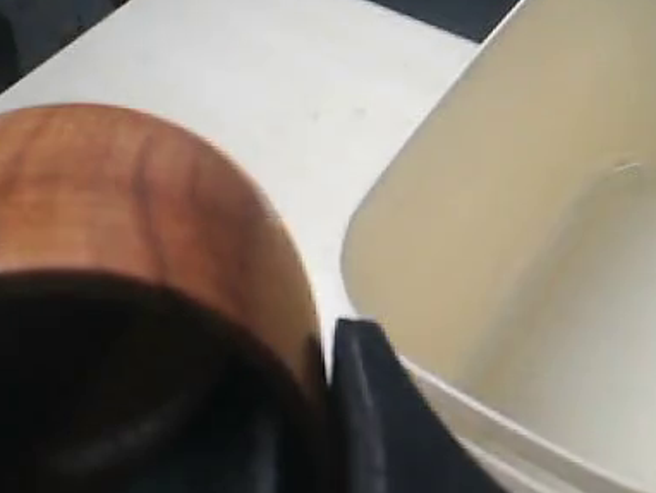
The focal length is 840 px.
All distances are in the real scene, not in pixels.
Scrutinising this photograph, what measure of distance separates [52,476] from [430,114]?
0.798 feet

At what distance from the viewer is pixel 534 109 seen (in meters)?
0.42

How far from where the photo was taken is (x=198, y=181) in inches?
4.05

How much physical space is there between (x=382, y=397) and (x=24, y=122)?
0.180ft

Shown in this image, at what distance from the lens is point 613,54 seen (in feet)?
1.41

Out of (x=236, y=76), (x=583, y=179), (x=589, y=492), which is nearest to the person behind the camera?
(x=589, y=492)

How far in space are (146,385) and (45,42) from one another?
1.51 meters

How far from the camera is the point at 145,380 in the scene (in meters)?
0.14

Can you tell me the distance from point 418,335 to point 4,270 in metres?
0.32

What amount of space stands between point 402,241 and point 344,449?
265 mm

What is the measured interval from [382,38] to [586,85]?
21.6 cm

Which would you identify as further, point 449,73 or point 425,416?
point 449,73

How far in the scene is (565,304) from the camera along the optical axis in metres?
0.45

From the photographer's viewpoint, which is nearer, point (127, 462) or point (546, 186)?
point (127, 462)

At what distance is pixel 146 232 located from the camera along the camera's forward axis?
8.9 cm

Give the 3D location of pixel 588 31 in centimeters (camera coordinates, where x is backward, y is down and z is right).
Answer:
(-41.6, -10.7, 13.0)

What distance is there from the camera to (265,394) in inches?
3.75

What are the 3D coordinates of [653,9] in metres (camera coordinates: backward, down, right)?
(-0.409, -0.116, 0.160)

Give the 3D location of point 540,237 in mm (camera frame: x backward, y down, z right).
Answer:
(-463, -5, 115)

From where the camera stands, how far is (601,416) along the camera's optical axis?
407 millimetres

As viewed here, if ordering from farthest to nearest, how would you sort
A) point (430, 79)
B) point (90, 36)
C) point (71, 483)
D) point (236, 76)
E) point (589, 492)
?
1. point (90, 36)
2. point (236, 76)
3. point (430, 79)
4. point (589, 492)
5. point (71, 483)

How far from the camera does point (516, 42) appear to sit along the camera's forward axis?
1.258 feet
